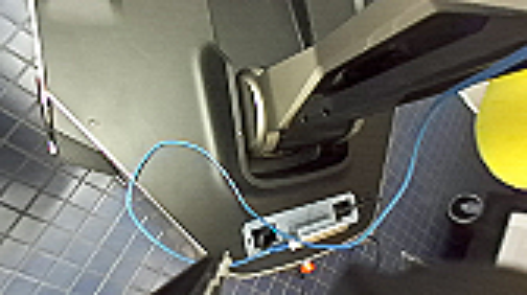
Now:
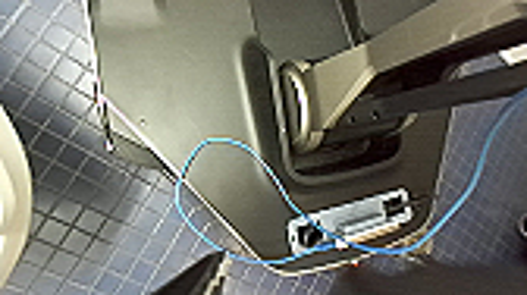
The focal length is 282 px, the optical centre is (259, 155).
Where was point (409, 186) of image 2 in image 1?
[356, 190]
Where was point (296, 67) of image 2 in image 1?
[252, 73]
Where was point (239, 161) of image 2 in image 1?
[195, 164]
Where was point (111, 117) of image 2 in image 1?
[56, 116]
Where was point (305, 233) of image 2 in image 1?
[261, 236]
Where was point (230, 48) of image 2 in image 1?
[189, 52]
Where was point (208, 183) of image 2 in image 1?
[162, 187]
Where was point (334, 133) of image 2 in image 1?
[288, 136]
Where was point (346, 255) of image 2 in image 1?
[300, 255]
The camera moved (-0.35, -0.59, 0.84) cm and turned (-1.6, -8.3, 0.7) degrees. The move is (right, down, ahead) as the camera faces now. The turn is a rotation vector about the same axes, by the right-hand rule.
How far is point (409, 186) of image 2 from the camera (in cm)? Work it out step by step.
Match in image 1: (356, 190)
Lens distortion: small
Corrected for the turn = (356, 190) rotated by (1.6, 8.3, -0.7) degrees = (404, 182)
Shift in x = 404 - 409 = -5 px, too small to triangulate
Estimated depth ≈ 47.8 cm
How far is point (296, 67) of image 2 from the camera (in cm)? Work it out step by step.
Match in image 1: (252, 73)
Lens distortion: small
Corrected for the turn = (252, 73) rotated by (1.6, 8.3, -0.7) degrees = (292, 64)
Shift in x = 292 - 296 = -4 px, too small to triangulate
Estimated depth ≈ 34.9 cm
